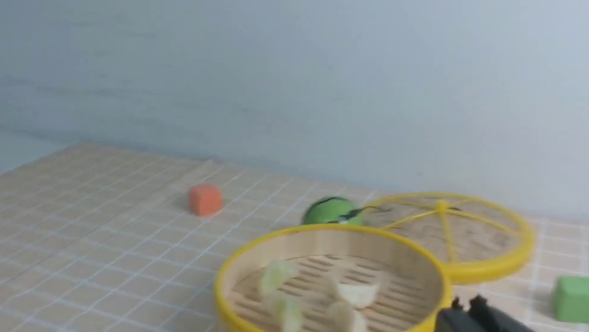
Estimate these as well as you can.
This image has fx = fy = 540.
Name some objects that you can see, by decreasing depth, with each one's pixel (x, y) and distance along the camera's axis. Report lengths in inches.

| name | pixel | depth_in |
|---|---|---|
| orange block | [205, 199] | 31.6 |
| round bamboo steamer basket | [476, 240] | 25.6 |
| green round object | [327, 209] | 25.5 |

